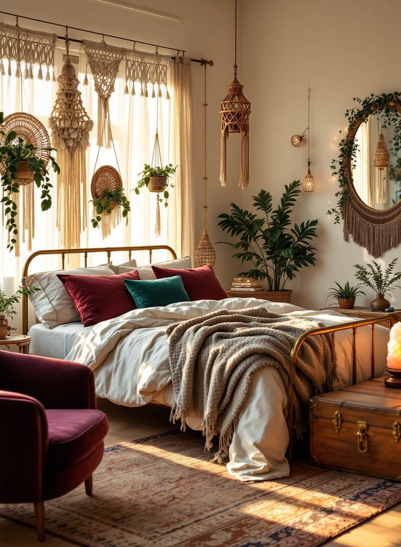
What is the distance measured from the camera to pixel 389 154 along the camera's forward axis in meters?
5.89

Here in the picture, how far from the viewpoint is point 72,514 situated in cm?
289

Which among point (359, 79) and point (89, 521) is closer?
point (89, 521)

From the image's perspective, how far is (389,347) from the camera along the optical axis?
375 cm

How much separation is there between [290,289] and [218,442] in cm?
317

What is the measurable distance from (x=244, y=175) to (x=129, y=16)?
1.94 m

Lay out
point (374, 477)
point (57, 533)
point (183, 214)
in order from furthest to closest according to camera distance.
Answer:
point (183, 214), point (374, 477), point (57, 533)

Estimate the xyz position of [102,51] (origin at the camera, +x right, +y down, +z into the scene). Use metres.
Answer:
(-0.80, -1.80, 5.70)

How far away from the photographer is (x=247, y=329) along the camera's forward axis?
374 cm

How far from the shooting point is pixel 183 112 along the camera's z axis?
21.0ft

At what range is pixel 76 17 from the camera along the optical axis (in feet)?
18.3

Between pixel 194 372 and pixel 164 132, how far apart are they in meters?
3.13

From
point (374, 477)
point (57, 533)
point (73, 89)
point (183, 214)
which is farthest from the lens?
point (183, 214)

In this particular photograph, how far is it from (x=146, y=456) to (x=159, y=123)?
3.41 m

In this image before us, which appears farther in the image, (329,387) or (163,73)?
(163,73)

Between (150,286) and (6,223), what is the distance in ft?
3.68

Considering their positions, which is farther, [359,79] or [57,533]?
[359,79]

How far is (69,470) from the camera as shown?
270 centimetres

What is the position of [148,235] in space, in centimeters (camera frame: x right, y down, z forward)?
(-45, -33, 611)

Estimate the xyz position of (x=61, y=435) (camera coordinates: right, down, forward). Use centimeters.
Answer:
(-53, 62, 268)

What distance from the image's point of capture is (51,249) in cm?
542

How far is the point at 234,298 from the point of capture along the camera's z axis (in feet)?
16.1

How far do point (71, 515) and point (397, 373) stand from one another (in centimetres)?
182
